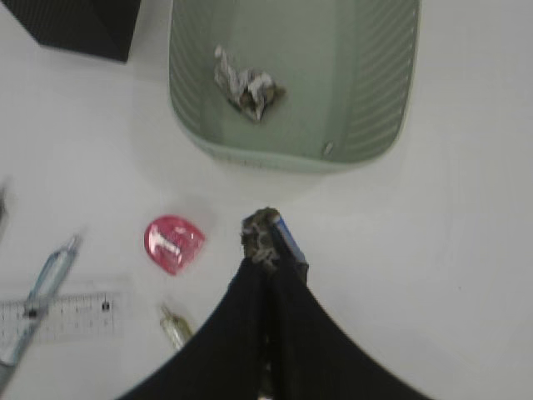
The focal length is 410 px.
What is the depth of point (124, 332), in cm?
30.5
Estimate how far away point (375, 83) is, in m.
0.314
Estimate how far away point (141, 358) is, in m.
0.304
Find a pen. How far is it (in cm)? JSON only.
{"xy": [58, 264], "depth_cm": 30.1}
